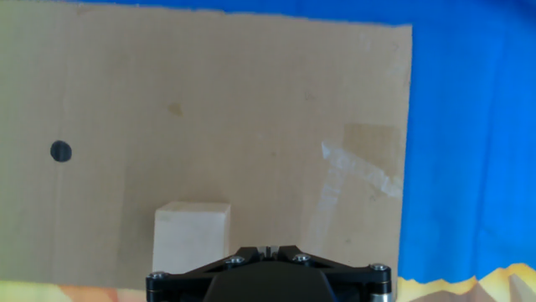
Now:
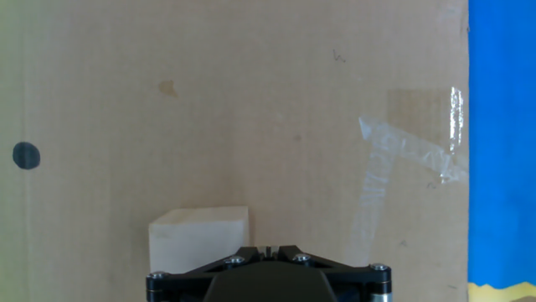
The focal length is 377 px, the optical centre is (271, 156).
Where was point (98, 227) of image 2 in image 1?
[112, 212]
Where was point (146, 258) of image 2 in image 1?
[151, 240]
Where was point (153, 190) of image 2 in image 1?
[158, 186]
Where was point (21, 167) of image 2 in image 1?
[56, 160]
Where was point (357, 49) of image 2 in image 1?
[323, 90]
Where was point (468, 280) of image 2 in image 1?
[398, 275]
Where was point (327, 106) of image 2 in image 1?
[298, 132]
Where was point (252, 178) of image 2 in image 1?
[236, 182]
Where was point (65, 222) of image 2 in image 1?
[87, 206]
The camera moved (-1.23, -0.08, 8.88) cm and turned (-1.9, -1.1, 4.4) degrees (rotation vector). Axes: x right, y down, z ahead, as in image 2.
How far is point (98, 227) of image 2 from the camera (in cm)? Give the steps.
Match in image 1: (112, 212)
Lens distortion: small
Corrected for the turn = (112, 212) rotated by (1.9, 1.1, -4.4) degrees = (125, 210)
Shift in x = 125 − 98 = 27 px
Pixels from centre = 125 − 271 = -146 px
Depth = (focal length × move right − pixels from centre × move ahead) / shift = (377 × (-1.23) − (-146) × 8.88) / 27 = (-463.71 − (-1296.48)) / 27 = 832.77 / 27 = 30.8 cm
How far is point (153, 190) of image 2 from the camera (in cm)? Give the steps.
Match in image 1: (158, 186)
Lens distortion: small
Corrected for the turn = (158, 186) rotated by (1.9, 1.1, -4.4) degrees = (168, 182)
Shift in x = 168 − 153 = 15 px
Pixels from centre = 168 − 271 = -103 px
Depth = (focal length × move right − pixels from centre × move ahead) / shift = (377 × (-1.23) − (-103) × 8.88) / 15 = (-463.71 − (-914.64)) / 15 = 450.93 / 15 = 30.1 cm
